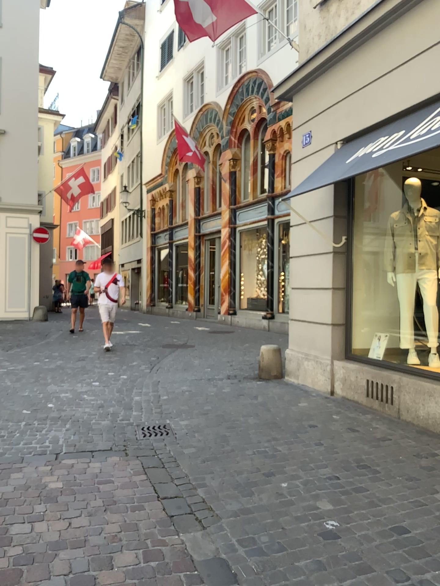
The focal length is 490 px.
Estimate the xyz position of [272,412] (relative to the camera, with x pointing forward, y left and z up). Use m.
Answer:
(4.76, -0.50, -1.16)

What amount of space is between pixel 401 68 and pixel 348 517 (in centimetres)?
382

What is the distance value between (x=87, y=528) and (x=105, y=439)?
148cm

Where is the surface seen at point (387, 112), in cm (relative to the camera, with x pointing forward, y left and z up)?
(459, -155, 167)

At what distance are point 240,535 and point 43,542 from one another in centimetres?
98

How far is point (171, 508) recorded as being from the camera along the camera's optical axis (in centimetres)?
286

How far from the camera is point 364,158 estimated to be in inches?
167

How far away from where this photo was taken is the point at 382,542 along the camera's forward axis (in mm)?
2459

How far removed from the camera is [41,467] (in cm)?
336

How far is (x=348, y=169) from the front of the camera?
169 inches

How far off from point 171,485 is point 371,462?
1405 millimetres

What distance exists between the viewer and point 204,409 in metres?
4.88

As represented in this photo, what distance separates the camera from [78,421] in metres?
4.48

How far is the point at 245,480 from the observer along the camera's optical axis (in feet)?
10.6

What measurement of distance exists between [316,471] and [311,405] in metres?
1.63

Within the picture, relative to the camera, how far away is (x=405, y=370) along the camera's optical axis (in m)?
4.46

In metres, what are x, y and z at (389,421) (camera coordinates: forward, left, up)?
(4.39, -1.50, -1.16)
